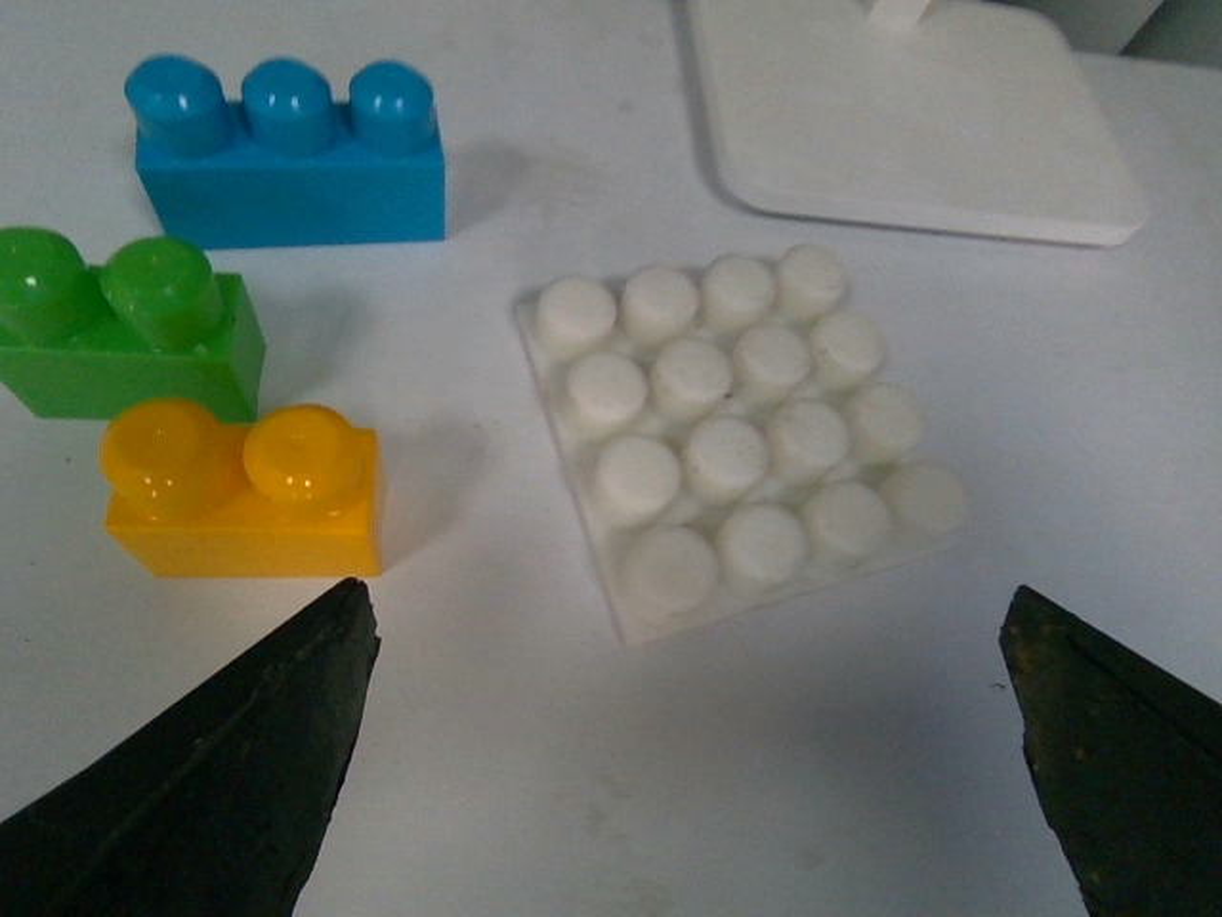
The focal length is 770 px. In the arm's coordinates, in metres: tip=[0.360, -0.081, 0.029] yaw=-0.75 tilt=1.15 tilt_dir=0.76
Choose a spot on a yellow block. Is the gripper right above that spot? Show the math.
Yellow block: pixel (245, 490)
Going straight down, the gripper lands at: (560, 822)
Offset right in the picture ≈ -0.088 m
Offset up in the picture ≈ 0.062 m
Picture right, in the arm's axes = (cos(yaw), sin(yaw)) = (cos(-0.75), sin(-0.75)) = (0.732, -0.682)
Picture up, in the arm's axes = (-sin(yaw), cos(yaw)) = (0.682, 0.732)
Move = offset right × picture right + offset up × picture up = -0.088 × (0.732, -0.682) + 0.062 × (0.682, 0.732) = (-0.022, 0.105) m
Goal = tip + move = (0.360, -0.081) + (-0.022, 0.105) = (0.338, 0.024) m
Length of the move = √((-0.022)² + 0.105²) = 0.107 m
Lined up (within 0.02 m)? 0.107 ≥ 0.02, so no
